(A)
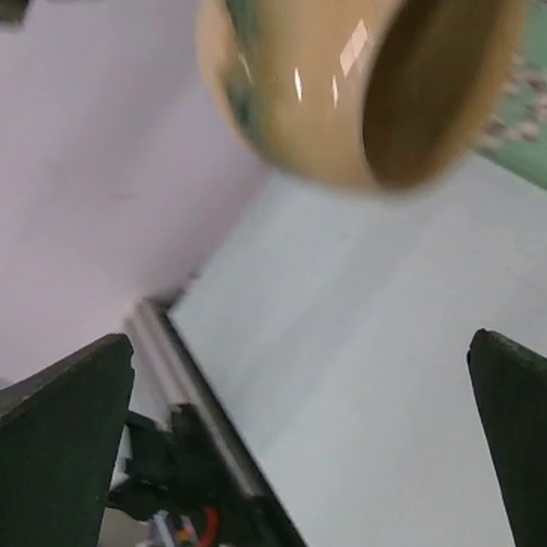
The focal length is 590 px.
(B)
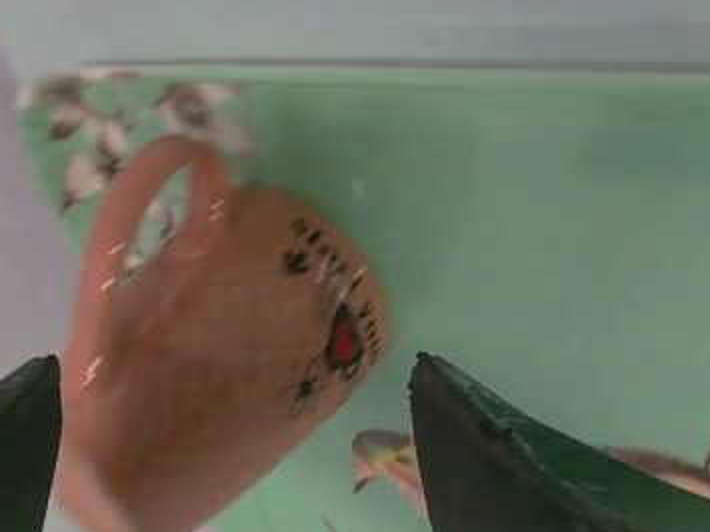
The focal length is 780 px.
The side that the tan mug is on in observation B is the left.
